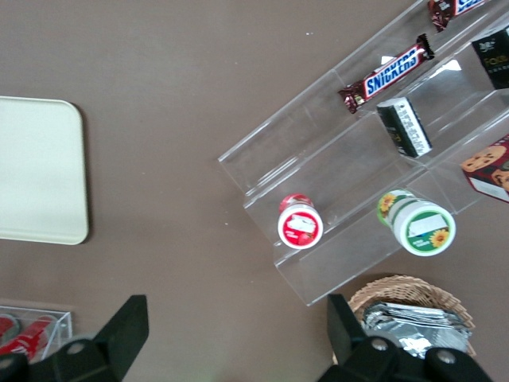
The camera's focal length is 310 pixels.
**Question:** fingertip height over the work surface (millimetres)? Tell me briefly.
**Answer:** I'd estimate 394 mm.

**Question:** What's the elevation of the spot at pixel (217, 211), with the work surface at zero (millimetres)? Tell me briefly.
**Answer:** Its height is 0 mm.

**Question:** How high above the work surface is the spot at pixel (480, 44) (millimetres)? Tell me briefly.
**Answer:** It's 111 mm up.

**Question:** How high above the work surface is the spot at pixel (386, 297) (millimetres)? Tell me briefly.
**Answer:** Its height is 40 mm.

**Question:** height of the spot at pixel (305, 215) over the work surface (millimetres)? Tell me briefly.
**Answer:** It's 170 mm up.

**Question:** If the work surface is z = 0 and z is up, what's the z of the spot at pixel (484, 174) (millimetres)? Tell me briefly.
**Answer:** Its height is 193 mm.

